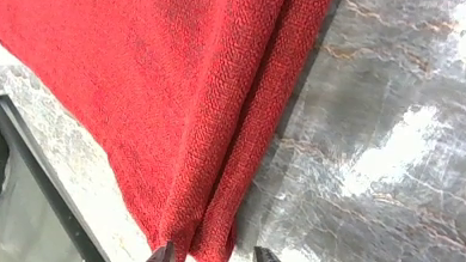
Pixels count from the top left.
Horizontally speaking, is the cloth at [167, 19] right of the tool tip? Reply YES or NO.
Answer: NO.
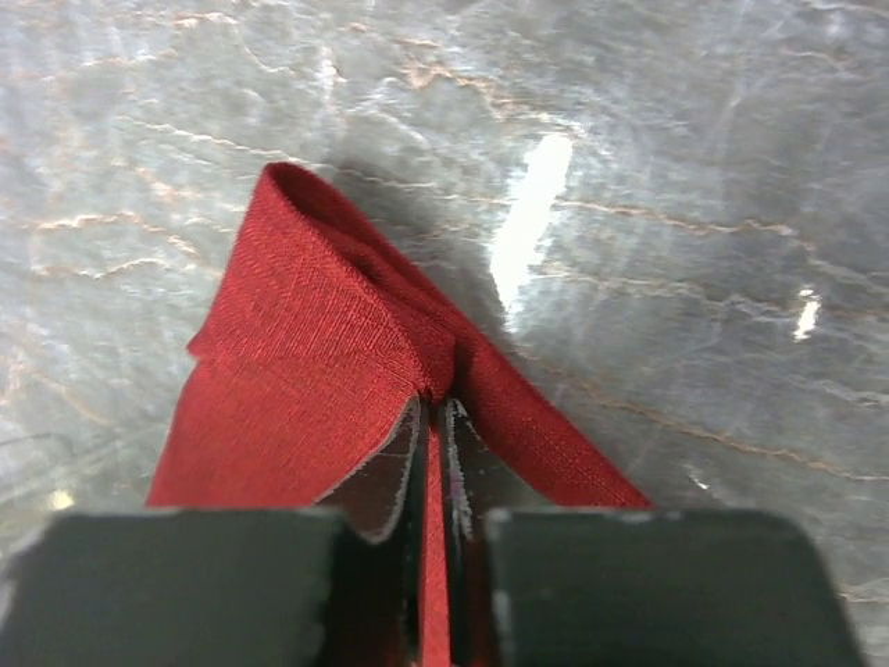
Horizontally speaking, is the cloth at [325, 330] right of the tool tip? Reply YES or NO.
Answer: NO.
